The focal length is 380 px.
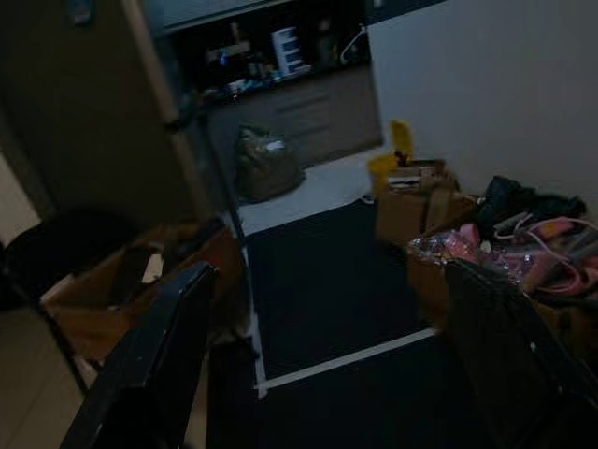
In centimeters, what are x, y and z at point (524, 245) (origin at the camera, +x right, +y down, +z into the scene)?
(61.7, 5.9, 106.7)

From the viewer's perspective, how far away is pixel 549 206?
116.6cm

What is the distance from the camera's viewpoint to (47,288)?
3.716 ft

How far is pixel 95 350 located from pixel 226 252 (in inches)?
17.19

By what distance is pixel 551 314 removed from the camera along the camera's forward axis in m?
0.90

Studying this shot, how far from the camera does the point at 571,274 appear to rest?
3.201 ft

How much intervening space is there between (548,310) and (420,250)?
0.38m

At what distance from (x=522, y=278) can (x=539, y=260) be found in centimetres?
7.2

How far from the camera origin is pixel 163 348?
0.275 feet

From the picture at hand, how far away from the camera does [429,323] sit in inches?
54.60

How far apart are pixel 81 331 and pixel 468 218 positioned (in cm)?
122.6

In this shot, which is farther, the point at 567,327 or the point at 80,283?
the point at 80,283

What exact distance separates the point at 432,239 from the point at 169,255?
774 millimetres

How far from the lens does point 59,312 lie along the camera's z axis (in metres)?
0.96

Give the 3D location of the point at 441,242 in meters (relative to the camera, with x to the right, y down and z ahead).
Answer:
(0.412, 0.055, 1.143)

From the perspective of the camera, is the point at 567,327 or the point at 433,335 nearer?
the point at 567,327

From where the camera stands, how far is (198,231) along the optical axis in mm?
1233

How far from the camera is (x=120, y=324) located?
0.88m

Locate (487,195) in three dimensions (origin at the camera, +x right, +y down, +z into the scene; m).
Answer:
(0.625, -0.096, 1.303)

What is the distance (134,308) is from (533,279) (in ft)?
3.22
